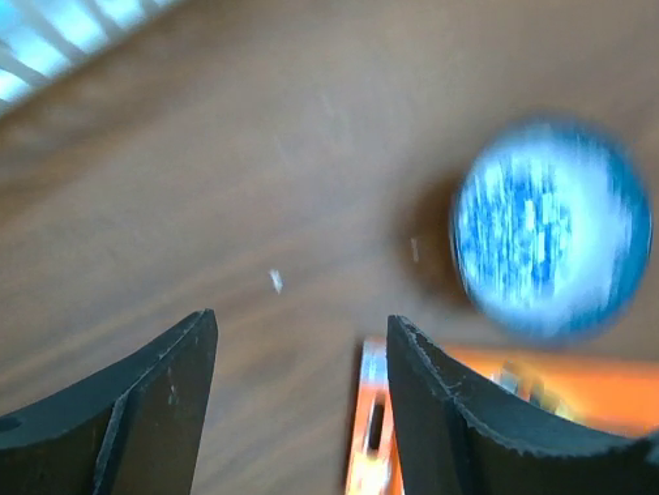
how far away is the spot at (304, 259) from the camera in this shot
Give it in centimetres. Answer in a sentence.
The spot at (304, 259) lies at roughly 30.6 cm from the camera.
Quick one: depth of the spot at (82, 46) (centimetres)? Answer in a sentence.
Looking through the camera, the spot at (82, 46) is about 25.7 cm away.
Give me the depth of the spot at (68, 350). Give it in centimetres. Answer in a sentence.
The distance from the camera to the spot at (68, 350) is 28.4 cm.
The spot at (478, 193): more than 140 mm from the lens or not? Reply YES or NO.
YES
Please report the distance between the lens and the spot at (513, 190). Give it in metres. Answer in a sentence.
From the viewpoint of this photo, the spot at (513, 190) is 0.286 m away.
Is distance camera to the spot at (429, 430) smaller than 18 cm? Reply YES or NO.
YES
